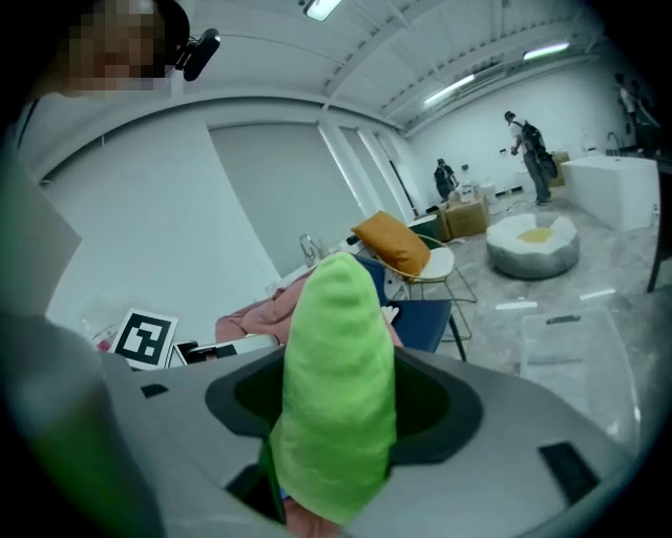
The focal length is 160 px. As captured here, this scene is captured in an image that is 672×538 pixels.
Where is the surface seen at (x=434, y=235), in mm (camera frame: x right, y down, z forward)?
(952, -355, 1476)

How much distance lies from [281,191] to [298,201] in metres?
0.182

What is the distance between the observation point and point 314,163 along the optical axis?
1.660 m

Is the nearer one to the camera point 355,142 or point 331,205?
point 331,205

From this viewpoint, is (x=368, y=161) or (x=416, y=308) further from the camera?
(x=368, y=161)

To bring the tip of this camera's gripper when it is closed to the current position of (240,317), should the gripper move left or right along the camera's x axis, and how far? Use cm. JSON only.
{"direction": "left", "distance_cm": 41.0}

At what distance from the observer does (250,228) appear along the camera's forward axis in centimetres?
103.7

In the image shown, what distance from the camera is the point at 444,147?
2998 mm

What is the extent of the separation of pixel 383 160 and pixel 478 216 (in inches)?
73.57

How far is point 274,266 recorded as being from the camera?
1175 mm

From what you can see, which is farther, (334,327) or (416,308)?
(416,308)

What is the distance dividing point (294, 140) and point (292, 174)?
0.579 m

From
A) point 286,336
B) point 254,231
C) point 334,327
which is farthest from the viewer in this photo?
point 254,231

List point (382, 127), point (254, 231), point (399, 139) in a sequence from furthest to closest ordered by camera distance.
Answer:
point (399, 139) → point (382, 127) → point (254, 231)

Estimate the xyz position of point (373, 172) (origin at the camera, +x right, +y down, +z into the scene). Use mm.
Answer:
(524, -1615, 2353)

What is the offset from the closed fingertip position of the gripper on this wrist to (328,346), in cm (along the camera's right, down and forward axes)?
(0.0, -1.1, -2.5)

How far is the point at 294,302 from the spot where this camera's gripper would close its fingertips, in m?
0.463

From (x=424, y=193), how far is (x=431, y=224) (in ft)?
8.403

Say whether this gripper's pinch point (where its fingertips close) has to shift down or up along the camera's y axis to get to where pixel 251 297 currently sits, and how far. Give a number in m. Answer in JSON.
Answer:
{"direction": "down", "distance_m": 0.134}

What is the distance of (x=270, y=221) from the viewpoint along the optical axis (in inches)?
47.82

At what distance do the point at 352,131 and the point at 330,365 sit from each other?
3.308 metres

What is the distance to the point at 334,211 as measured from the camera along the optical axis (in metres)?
1.715

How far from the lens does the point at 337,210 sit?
5.750 ft

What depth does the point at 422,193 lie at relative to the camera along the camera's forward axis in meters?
3.210

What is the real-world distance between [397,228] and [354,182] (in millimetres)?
1349

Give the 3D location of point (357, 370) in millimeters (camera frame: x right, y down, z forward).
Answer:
(9, 56, 79)

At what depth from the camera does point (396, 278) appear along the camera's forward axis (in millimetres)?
1249
